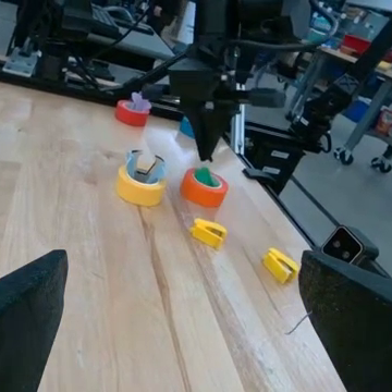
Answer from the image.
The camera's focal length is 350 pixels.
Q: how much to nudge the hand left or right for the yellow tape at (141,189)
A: 1.8 cm left
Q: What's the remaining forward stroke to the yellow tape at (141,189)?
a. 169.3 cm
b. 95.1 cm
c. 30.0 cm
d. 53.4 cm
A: c. 30.0 cm
